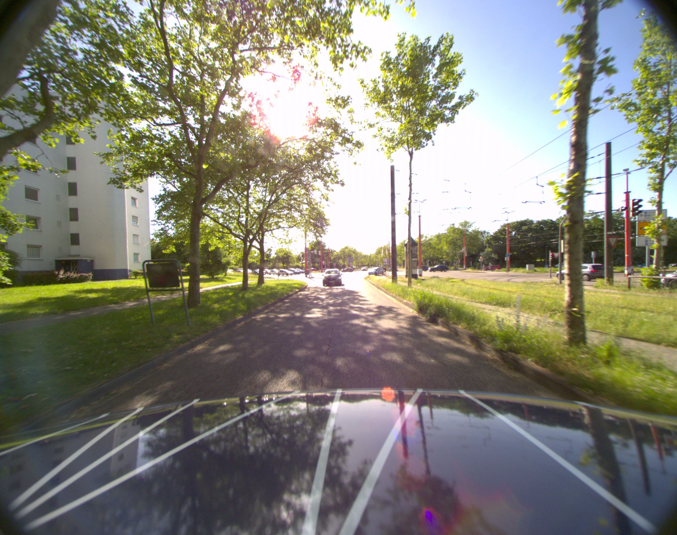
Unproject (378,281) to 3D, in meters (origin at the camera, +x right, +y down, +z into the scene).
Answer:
(3.39, 0.98, 20.68)

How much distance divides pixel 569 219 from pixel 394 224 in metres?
13.0

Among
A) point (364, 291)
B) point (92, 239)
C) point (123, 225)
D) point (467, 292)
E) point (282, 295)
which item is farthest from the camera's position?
point (123, 225)

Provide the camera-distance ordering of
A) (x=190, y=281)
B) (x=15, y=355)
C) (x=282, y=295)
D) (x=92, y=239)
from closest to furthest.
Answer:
(x=15, y=355) → (x=190, y=281) → (x=282, y=295) → (x=92, y=239)

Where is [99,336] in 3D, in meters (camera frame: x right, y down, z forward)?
(-5.81, 1.60, 5.76)

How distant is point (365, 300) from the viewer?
12.1m

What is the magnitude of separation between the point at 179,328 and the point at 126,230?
31.4 metres

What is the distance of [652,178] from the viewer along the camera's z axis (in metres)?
11.6

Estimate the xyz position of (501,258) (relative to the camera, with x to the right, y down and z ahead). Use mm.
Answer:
(46749, -3341, 68547)

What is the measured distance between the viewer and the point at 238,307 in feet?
30.4

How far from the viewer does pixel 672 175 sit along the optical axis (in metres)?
11.4

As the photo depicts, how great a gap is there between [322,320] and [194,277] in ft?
18.0

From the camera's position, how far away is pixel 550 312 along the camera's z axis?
694 centimetres

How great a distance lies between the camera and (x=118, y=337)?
18.0 feet

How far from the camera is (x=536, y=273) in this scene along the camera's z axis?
42305 millimetres

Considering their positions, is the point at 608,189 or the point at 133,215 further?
the point at 133,215

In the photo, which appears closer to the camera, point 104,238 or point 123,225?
point 104,238

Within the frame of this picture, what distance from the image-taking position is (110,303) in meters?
11.7

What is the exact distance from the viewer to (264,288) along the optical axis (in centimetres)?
2042

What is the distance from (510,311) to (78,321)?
45.5ft

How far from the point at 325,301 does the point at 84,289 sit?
55.0 ft

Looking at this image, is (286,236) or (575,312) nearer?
(575,312)

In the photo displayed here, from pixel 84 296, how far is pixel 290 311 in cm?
1266
